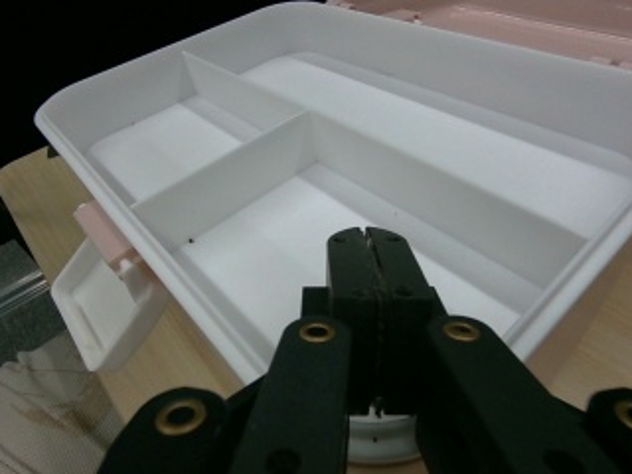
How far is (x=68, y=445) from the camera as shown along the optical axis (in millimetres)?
293

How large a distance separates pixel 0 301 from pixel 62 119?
1175mm

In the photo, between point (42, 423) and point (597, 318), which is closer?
point (597, 318)

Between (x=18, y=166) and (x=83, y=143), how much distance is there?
0.887 feet

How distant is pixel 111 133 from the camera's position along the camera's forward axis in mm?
224

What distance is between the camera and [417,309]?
0.240ft

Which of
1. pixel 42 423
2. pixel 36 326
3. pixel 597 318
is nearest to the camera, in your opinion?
pixel 597 318

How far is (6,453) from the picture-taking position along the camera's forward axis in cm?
28.5

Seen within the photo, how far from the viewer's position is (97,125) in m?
0.217

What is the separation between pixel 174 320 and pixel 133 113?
0.121 metres

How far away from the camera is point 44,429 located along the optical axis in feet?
0.978

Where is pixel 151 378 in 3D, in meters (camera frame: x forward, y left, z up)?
(0.236, 0.090, -0.077)

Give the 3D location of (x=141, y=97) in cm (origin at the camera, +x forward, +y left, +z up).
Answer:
(22.5, 9.1, 7.3)

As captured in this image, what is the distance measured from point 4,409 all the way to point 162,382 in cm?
16.3

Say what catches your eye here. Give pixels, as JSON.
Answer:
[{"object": "pink latch", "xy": [109, 253]}]

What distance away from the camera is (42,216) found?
1.173ft

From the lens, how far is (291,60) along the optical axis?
0.844 ft

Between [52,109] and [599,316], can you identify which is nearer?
[52,109]
